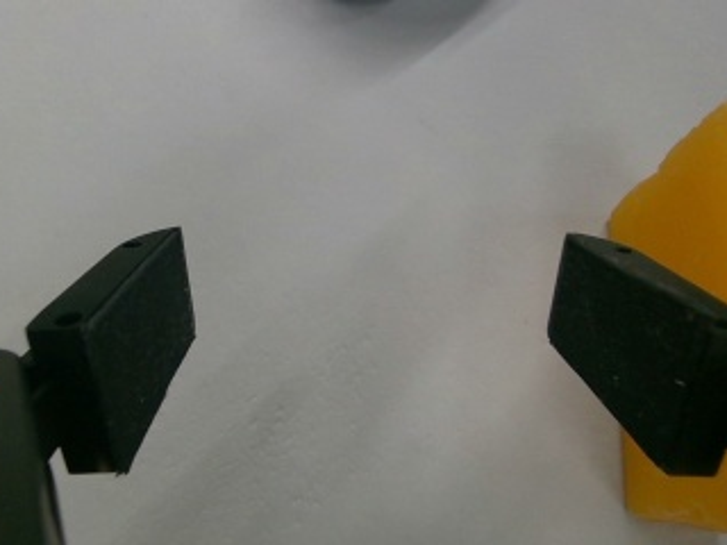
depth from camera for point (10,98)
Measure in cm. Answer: Point (10,98) sits about 20.1 cm away.
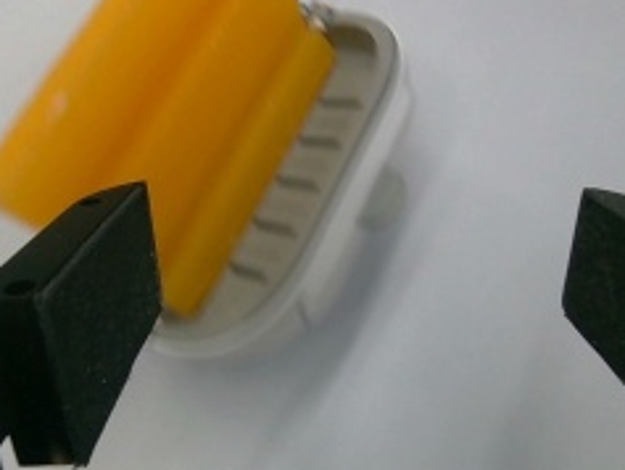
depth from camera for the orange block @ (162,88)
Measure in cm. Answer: The orange block @ (162,88) sits about 17.1 cm away.
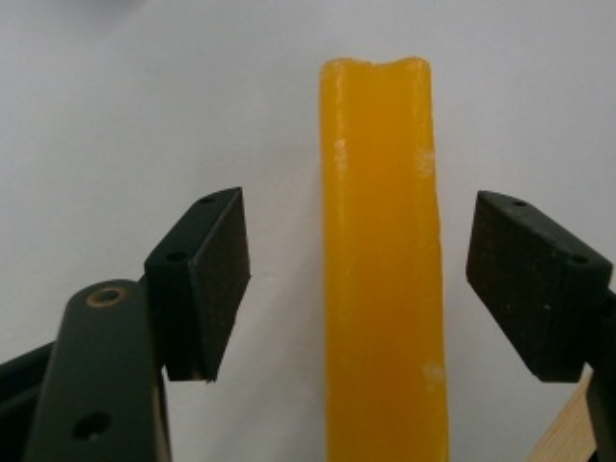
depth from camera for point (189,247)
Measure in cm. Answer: Point (189,247) sits about 8.1 cm away.
